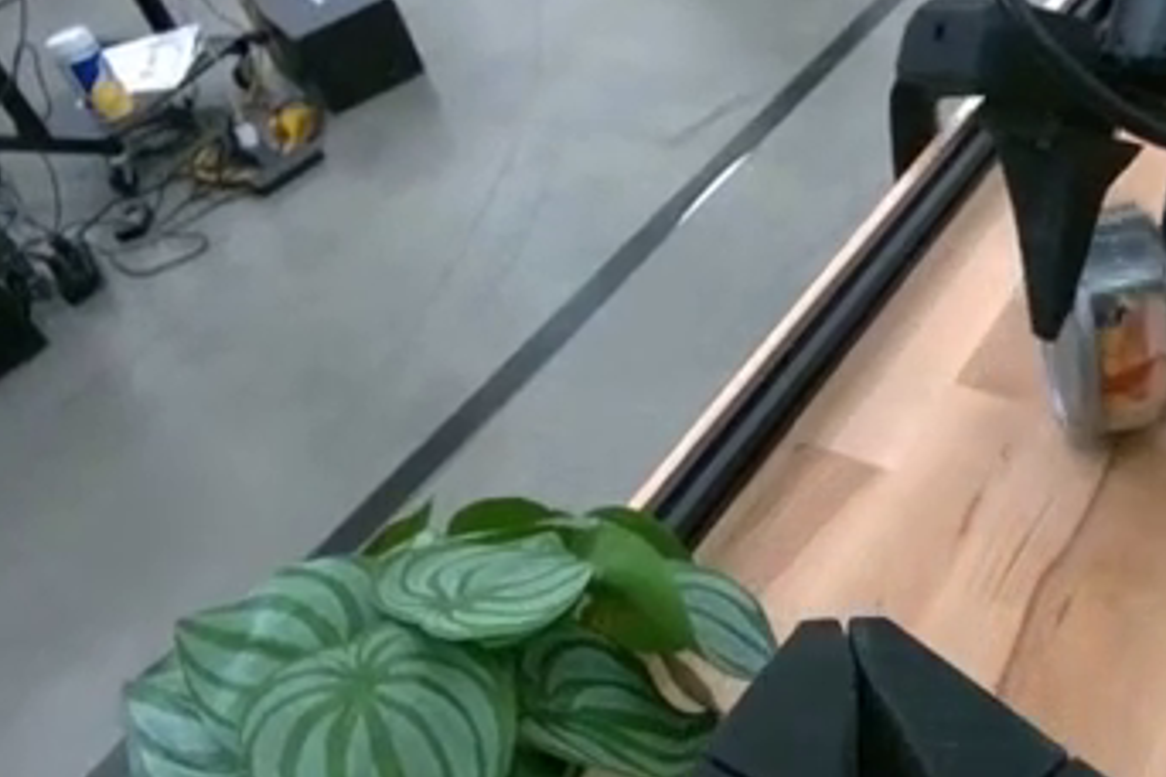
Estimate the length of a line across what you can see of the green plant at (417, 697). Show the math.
Physical span ≈ 14.9 cm
Endpoints: (124, 706), (707, 690)
Apparent span = √((707 - 124)² + (706 - 690)²) = 583 px
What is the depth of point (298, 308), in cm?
228.2
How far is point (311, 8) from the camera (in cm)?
287.4
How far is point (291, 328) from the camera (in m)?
2.223
